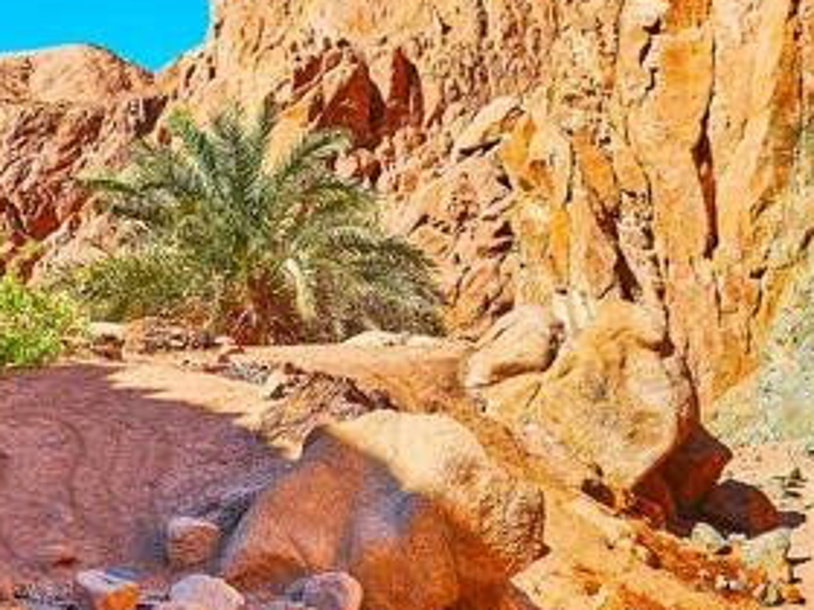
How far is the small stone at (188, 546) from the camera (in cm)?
576.2
